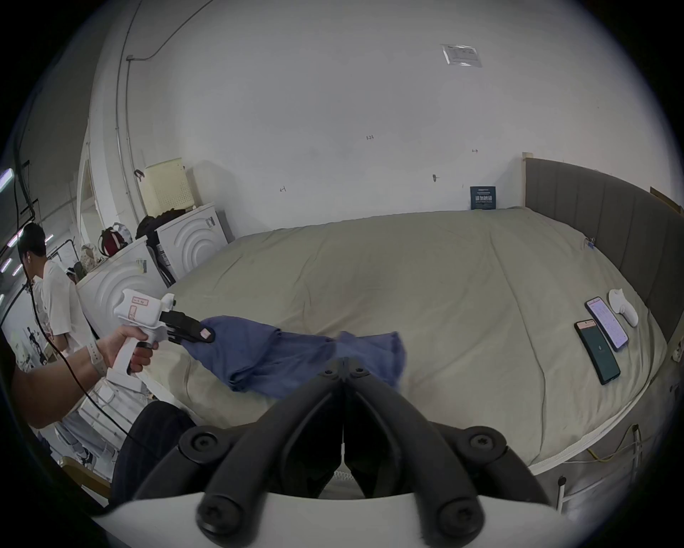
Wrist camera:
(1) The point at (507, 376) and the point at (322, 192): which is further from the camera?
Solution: the point at (322, 192)
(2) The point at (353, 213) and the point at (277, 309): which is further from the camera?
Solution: the point at (353, 213)
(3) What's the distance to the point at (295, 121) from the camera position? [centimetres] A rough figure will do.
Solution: roughly 101 cm
